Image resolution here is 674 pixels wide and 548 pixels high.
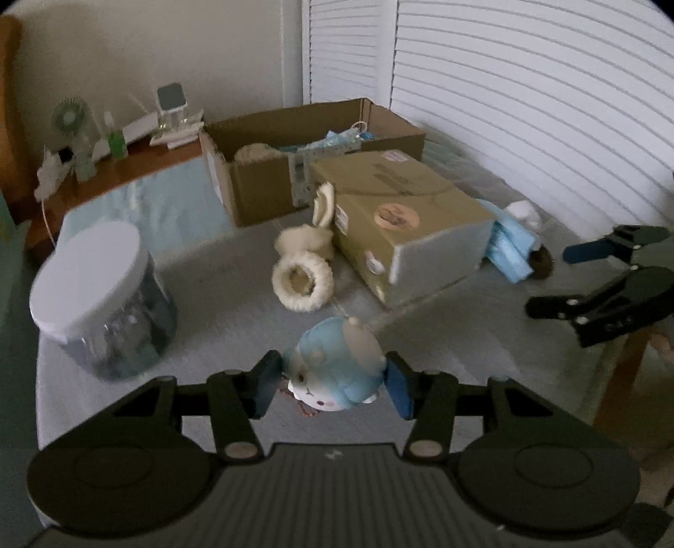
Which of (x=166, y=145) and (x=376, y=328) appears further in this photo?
(x=166, y=145)

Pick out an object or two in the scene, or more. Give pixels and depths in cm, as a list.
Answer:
- grey blanket [236, 304]: 22.7 cm
- closed brown carton [400, 215]: 19.9 cm
- blue plush toy [337, 369]: 12.0 cm
- cream scrunchie [303, 285]: 22.7 cm
- open cardboard box [261, 186]: 26.5 cm

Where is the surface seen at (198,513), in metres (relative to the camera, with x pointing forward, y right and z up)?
(0.038, -0.023, -0.039)

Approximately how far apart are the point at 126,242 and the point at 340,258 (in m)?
0.16

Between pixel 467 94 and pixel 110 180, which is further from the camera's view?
pixel 110 180

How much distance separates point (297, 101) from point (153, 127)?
47.7cm

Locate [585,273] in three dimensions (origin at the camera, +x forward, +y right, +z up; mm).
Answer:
(249, 263, 10)

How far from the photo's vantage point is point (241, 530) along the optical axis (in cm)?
3.7

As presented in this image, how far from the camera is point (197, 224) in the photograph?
295mm

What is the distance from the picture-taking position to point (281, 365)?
132mm

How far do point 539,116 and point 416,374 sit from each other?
0.38m

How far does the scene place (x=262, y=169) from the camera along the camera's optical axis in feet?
0.83

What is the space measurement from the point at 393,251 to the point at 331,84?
764 mm

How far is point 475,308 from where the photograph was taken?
22.2cm

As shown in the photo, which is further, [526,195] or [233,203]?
[526,195]

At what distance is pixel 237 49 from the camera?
0.71 meters

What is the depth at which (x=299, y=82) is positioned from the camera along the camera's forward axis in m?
0.86

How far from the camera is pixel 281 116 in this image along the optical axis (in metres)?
0.35
